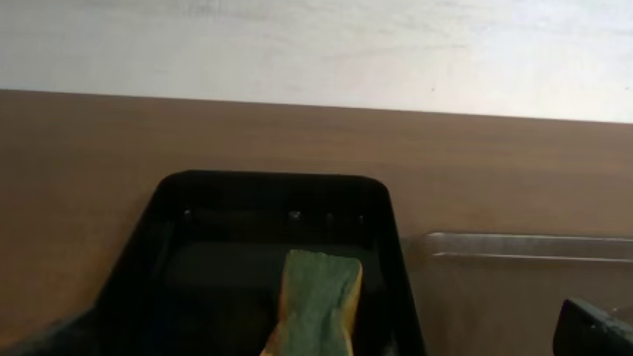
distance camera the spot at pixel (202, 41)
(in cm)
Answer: 58.7 centimetres.
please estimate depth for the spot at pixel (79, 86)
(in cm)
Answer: 62.4 centimetres.
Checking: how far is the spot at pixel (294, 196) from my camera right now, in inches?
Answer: 15.2 inches.
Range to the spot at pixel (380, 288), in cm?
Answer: 33.3 centimetres.
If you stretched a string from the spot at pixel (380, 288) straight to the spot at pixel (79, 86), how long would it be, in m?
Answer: 0.512 metres.
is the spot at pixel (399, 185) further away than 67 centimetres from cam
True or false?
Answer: False.
